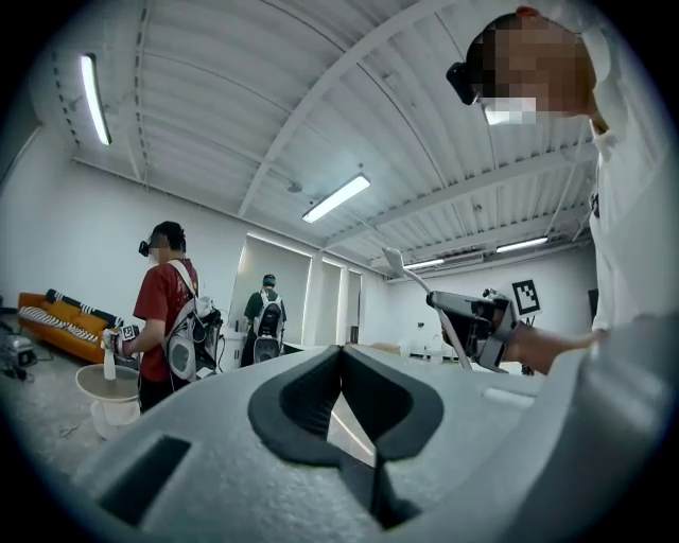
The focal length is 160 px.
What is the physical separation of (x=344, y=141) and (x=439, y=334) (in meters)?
4.865

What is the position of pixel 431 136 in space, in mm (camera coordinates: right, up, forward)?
(926, 1355, 1228)

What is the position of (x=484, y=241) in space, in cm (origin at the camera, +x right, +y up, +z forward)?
(298.0, 56.7, 264.5)

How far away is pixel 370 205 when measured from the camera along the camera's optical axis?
8.011ft

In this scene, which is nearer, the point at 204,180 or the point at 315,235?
the point at 204,180

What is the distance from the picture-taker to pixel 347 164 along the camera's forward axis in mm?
1736

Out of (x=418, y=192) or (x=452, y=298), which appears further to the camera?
(x=418, y=192)

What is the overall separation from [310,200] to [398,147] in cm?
149.6

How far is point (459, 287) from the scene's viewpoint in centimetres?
381.3

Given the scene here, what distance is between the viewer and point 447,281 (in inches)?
160.51

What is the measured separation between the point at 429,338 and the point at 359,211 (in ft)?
13.072

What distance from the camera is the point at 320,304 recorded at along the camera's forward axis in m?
3.783

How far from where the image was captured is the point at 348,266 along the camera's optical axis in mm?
4510

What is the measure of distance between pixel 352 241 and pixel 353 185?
2.065 m

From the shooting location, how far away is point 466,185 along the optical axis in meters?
1.644

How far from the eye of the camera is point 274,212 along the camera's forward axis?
8.936ft

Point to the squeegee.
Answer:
(407,274)

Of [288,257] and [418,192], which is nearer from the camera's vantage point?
[418,192]
